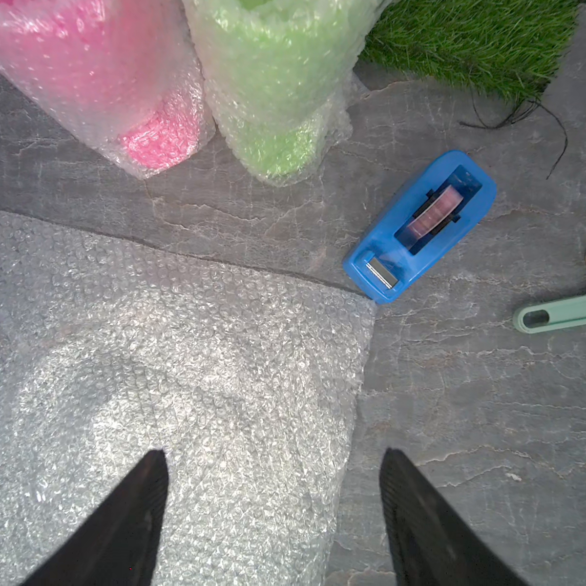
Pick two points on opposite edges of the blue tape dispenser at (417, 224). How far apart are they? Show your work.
Actual size ≈ 5.6 cm
Opposite edges: (393, 199), (445, 253)
Size in pixels = √((445 − 393)² + (253 − 199)²) = 75 px
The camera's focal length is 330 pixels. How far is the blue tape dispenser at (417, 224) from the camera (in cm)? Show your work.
Depth = focal length × actual size ÷ size in pixels = 330 × 5.6 ÷ 75 = 24.6 cm
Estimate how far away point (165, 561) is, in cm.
28.7
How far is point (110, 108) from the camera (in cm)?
21.2
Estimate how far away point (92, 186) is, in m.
0.309
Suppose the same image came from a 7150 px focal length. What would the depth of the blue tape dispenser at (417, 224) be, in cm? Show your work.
Depth = focal length × actual size ÷ size in pixels = 7150 × 5.6 ÷ 75 = 533.9 cm
